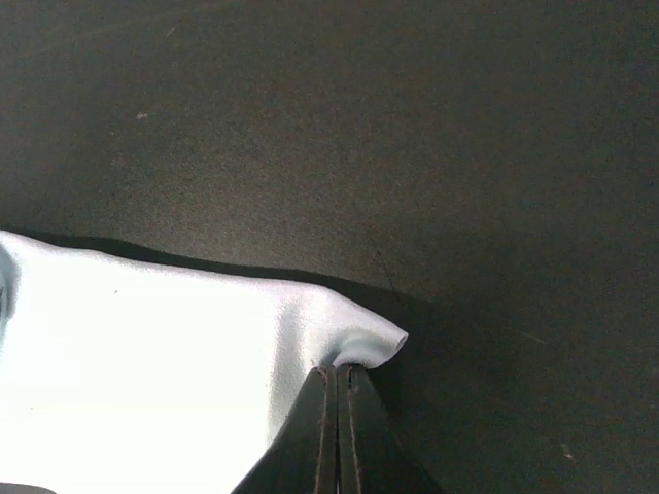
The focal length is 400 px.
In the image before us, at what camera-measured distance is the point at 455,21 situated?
0.09 metres

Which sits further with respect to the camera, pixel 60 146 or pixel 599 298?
pixel 60 146

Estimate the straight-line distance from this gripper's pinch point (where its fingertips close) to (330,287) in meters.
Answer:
0.02

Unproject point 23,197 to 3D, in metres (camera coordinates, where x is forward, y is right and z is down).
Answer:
(0.116, -0.088, -0.015)

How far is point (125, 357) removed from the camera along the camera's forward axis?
4.17 inches

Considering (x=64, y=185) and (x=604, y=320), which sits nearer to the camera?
(x=604, y=320)

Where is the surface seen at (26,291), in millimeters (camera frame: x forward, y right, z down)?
(112, -84, 12)

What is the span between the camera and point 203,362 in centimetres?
10.2

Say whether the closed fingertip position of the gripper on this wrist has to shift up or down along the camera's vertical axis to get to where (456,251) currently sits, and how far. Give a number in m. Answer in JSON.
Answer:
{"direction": "up", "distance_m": 0.033}

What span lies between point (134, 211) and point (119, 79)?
1.44 inches

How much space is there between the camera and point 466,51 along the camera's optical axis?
0.301 ft

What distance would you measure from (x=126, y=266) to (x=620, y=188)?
0.392ft

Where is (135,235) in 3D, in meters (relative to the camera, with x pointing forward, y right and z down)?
(0.109, -0.051, -0.004)

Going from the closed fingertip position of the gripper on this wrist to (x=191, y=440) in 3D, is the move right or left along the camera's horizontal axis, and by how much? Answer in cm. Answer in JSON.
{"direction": "left", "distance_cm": 3.7}

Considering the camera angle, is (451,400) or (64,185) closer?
(451,400)

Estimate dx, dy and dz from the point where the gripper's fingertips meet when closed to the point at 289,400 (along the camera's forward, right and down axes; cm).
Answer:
(0.2, -1.1, 0.4)

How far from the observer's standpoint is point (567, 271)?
0.09 m

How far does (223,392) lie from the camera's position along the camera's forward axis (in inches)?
3.97

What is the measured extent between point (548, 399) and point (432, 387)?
2.5 centimetres

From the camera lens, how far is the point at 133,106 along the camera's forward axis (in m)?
0.11

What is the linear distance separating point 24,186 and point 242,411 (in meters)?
0.09

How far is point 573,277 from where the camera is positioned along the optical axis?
0.09m

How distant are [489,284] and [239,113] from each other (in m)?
0.07

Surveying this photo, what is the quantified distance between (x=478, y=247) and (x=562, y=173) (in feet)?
0.08

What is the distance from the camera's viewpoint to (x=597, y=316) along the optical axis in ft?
0.28
